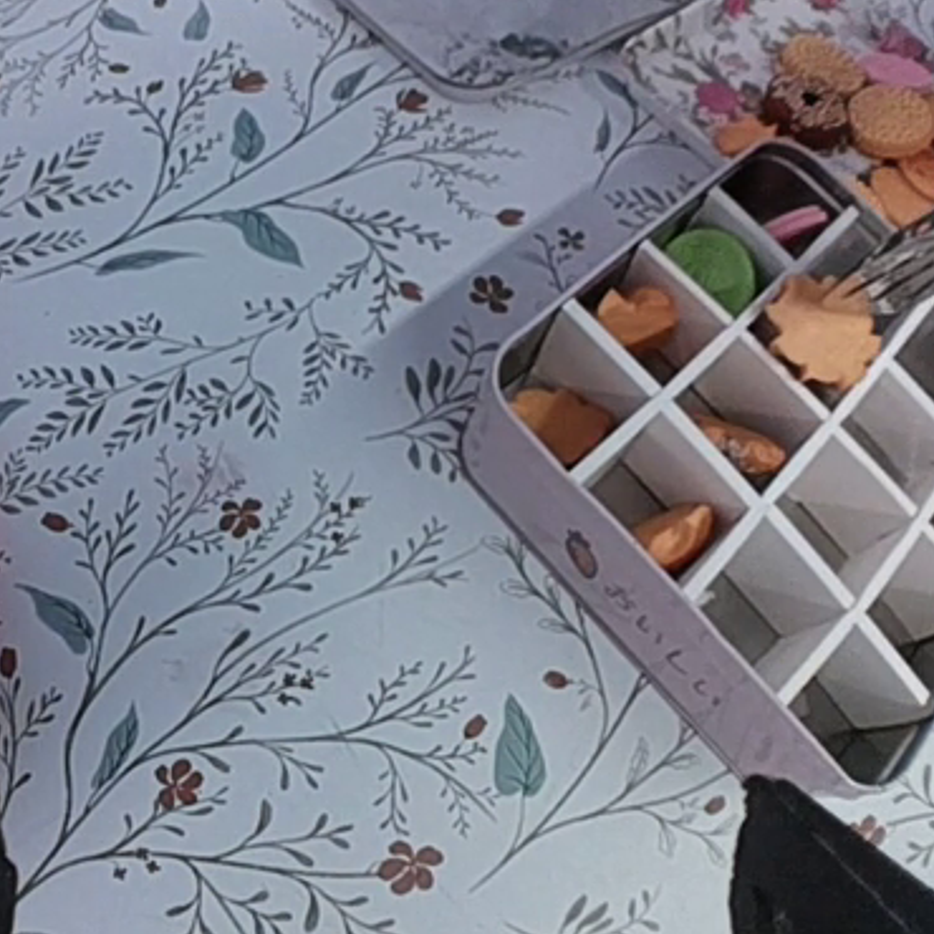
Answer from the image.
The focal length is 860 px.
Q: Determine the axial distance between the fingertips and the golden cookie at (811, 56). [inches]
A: Still 14.7 in.
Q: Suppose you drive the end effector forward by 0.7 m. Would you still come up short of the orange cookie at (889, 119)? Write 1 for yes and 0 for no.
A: 0
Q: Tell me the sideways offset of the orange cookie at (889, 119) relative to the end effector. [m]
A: That's 0.264 m right.
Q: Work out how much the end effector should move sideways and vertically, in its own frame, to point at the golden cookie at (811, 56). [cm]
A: The gripper should go 23.5 cm right and 8.6 cm up.
